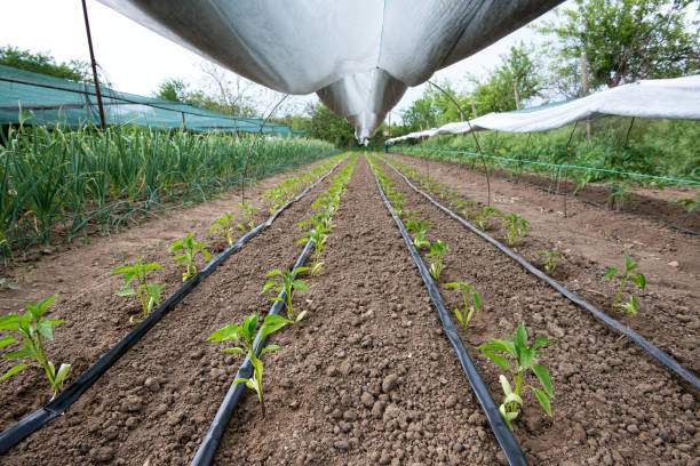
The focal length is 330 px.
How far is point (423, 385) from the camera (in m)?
0.66
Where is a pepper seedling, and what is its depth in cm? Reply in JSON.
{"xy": [519, 370], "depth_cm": 60.4}
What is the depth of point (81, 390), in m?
0.63
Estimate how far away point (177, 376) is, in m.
0.67
